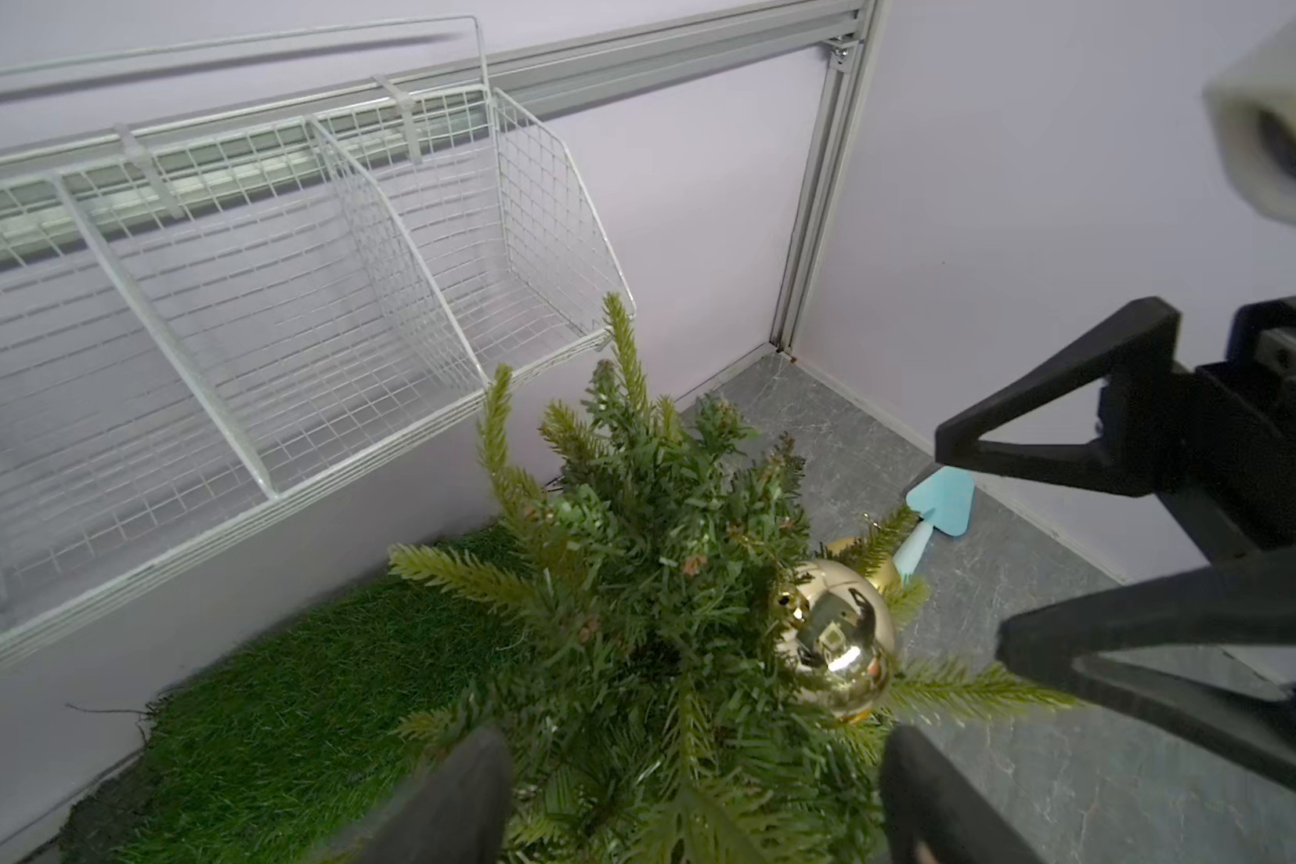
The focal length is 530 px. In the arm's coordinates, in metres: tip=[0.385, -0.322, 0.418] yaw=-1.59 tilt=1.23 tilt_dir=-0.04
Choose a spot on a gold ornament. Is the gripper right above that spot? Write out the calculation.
Gold ornament: pixel (835, 645)
Going straight down, the gripper lands at: (666, 844)
Error right in the image ≈ 0.056 m
Error up in the image ≈ 0.052 m
Image right, in the arm's axes = (cos(yaw), sin(yaw)) = (cos(-1.59), sin(-1.59)) = (-0.019, -1.000)
Image up, in the arm's axes = (-sin(yaw), cos(yaw)) = (1.000, -0.019)
Move = error right × image right + error up × image up = 0.056 × (-0.019, -1.000) + 0.052 × (1.000, -0.019) = (0.051, -0.057) m
Target = tip + move = (0.385, -0.322) + (0.051, -0.057) = (0.436, -0.379) m
Distance to move = √(0.051² + (-0.057)²) = 0.076 m
Lined up (within 0.02 m)? 0.076 ≥ 0.02, so no
